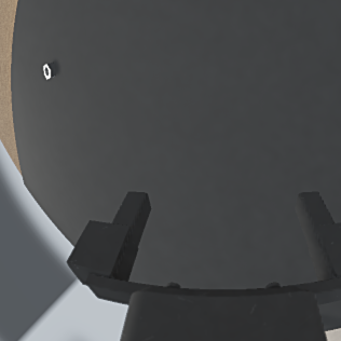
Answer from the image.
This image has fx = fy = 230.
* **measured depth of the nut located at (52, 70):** 34.6 cm
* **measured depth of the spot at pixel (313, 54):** 14.0 cm
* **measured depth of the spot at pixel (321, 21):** 12.2 cm
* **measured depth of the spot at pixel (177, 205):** 33.7 cm
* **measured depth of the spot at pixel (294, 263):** 27.7 cm
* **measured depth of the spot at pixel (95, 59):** 28.2 cm
